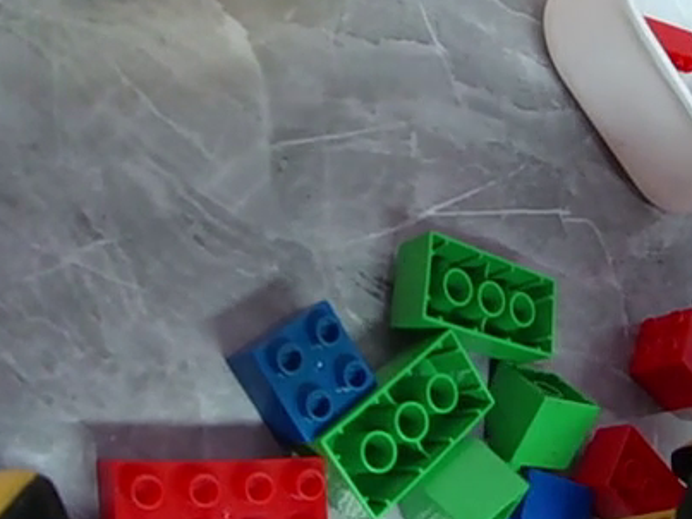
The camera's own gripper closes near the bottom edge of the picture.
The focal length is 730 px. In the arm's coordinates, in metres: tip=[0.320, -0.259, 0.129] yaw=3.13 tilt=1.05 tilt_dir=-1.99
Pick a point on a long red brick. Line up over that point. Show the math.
Long red brick: at (212, 514)
Spot straight below the gripper: (161, 489)
Error right in the image ~ 0.015 m
Error up in the image ~ -0.006 m
Image right, in the arm's axes = (cos(yaw), sin(yaw)) = (cos(3.13), sin(3.13)) = (-1.000, 0.012)
Image up, in the arm's axes = (-sin(yaw), cos(yaw)) = (-0.012, -1.000)
Move = error right * image right + error up * image up = 0.015 * (-1.000, 0.012) + (-0.006) * (-0.012, -1.000) = (-0.015, 0.006) m
Target = tip + move = (0.320, -0.259) + (-0.015, 0.006) = (0.305, -0.253) m
Distance to move = sqrt((-0.015)**2 + 0.006**2) = 0.016 m
Lined up before the move (within 0.02 m)? 0.016 < 0.02, so yes
